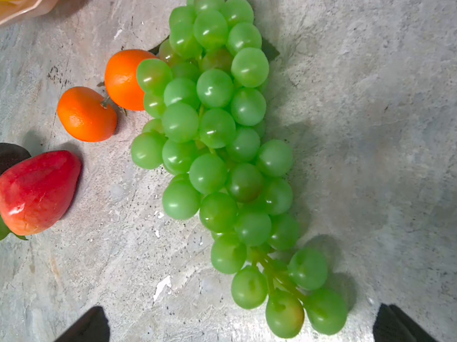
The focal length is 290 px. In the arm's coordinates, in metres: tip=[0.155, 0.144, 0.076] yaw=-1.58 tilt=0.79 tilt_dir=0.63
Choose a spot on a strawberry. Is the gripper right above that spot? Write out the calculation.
Strawberry: pixel (30, 203)
Where the gripper would land: (296, 282)
Offset right in the picture ≈ -0.216 m
Offset up in the picture ≈ 0.035 m
Picture right, in the arm's axes = (cos(yaw), sin(yaw)) = (cos(-1.58), sin(-1.58)) = (-0.009, -1.000)
Picture up, in the arm's axes = (-sin(yaw), cos(yaw)) = (1.000, -0.009)
Move = offset right * picture right + offset up * picture up = -0.216 * (-0.009, -1.000) + 0.035 * (1.000, -0.009) = (0.037, 0.216) m
Target = tip + move = (0.155, 0.144) + (0.037, 0.216) = (0.192, 0.360) m
Distance to move = sqrt(0.037^2 + 0.216^2) = 0.219 m
Lined up (within 0.02 m)? 0.219 >= 0.02, so no
